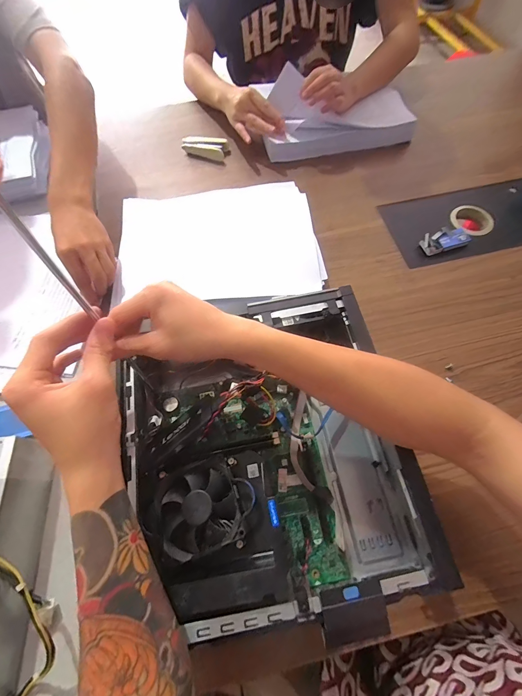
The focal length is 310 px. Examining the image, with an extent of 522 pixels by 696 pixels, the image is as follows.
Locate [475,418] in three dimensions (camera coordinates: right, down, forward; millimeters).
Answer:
(176, 58, 255)

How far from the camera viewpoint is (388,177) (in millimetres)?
708

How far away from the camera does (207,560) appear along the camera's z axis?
29.6 centimetres

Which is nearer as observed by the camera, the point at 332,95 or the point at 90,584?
the point at 90,584

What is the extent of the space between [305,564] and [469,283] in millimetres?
469

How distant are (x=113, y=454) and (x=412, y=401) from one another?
24.5 centimetres

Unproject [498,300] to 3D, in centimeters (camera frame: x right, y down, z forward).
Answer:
(38.0, -7.6, 49.7)

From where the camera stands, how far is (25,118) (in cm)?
65.7

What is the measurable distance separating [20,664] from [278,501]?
300 mm

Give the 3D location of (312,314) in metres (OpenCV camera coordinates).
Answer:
(0.062, -0.040, 0.373)

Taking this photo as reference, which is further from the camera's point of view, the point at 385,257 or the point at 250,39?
the point at 250,39

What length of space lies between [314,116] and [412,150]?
0.763ft

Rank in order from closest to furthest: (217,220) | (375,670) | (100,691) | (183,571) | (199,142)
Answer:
1. (100,691)
2. (183,571)
3. (375,670)
4. (217,220)
5. (199,142)

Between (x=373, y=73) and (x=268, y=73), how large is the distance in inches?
10.50

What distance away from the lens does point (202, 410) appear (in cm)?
35.6

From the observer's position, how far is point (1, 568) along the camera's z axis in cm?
28.6

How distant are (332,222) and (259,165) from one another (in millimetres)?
209

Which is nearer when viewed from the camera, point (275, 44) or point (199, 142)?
point (199, 142)

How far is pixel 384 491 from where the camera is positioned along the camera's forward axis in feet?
1.208

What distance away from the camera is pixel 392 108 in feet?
2.051

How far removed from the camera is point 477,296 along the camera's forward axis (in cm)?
49.5

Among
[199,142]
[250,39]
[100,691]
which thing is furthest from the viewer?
[250,39]

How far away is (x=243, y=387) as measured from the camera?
35.5 cm
